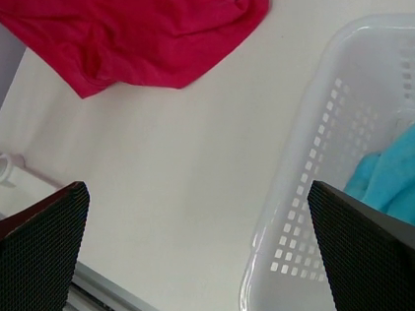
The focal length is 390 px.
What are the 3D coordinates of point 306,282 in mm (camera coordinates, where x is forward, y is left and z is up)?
(326, -82, -106)

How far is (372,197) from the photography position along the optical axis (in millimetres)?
308

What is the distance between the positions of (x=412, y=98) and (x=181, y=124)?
10.73 inches

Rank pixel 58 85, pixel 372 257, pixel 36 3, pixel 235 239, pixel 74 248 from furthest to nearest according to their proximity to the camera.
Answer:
1. pixel 58 85
2. pixel 36 3
3. pixel 235 239
4. pixel 74 248
5. pixel 372 257

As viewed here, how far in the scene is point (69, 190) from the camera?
0.130 metres

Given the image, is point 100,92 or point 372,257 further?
point 100,92

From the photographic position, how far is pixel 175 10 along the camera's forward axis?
0.539m

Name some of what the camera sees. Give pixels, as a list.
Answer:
- basket (306, 222)

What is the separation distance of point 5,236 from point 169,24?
1.632ft

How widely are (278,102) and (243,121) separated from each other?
0.046m

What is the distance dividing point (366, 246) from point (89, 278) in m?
0.493

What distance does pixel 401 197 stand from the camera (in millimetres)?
307

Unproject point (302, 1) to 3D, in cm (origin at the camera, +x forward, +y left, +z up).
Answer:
(45.6, -11.4, 18.6)

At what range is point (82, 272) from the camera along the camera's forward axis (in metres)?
0.537

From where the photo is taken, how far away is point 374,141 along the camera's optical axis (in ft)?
1.167

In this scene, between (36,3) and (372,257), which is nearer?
(372,257)

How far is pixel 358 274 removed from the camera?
0.105 m

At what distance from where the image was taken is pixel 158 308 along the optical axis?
1.480 feet
